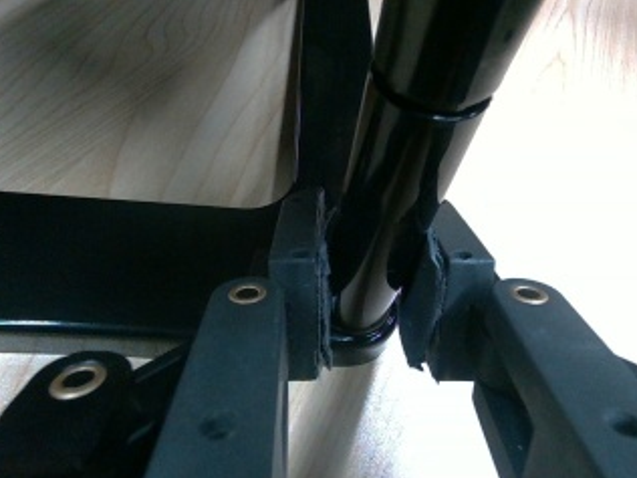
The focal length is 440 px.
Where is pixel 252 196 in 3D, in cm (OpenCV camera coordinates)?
(-2.1, -1.4, 14.1)

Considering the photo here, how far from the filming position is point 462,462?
0.101 meters

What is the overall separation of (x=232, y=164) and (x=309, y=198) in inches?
2.27

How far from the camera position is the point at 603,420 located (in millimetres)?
49

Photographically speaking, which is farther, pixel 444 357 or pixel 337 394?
pixel 337 394

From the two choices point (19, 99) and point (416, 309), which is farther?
point (19, 99)

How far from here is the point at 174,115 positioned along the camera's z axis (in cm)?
15.6

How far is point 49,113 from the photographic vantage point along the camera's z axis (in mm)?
151

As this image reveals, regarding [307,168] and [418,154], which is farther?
[307,168]

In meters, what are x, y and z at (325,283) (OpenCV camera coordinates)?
(0.001, 0.009, 0.086)

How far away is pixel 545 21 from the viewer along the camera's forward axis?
0.220 m

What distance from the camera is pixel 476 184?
5.98 inches

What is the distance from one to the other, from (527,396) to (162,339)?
72 mm

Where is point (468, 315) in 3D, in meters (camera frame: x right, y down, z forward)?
(0.028, 0.014, 0.080)

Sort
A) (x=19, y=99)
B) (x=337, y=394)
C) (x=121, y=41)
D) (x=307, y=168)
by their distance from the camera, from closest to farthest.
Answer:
(x=337, y=394)
(x=307, y=168)
(x=19, y=99)
(x=121, y=41)

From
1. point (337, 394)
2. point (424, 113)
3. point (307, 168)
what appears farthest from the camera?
point (307, 168)

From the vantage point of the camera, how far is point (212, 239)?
0.110 m

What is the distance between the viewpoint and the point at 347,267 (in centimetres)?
8.8

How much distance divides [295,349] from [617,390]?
5.2cm

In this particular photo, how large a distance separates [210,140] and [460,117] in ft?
0.355

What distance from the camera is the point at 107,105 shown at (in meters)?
0.156

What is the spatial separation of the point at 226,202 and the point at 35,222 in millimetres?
51

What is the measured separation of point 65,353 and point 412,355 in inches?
2.95
